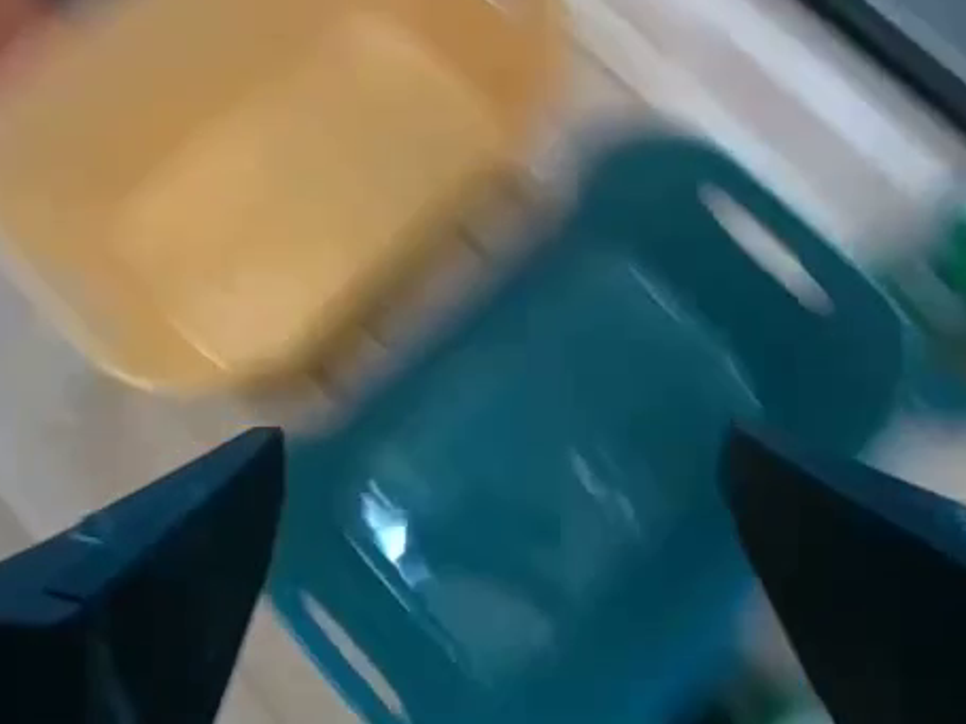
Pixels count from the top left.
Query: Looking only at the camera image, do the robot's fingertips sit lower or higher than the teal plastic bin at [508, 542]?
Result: higher
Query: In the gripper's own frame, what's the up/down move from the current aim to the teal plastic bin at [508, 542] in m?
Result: down by 0.181
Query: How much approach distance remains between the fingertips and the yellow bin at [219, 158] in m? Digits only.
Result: 0.354
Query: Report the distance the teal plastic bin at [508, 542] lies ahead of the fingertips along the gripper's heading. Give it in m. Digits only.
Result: 0.223
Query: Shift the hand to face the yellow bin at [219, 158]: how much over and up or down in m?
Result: left by 0.160, then up by 0.013
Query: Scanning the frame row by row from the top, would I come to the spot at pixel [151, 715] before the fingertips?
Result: no
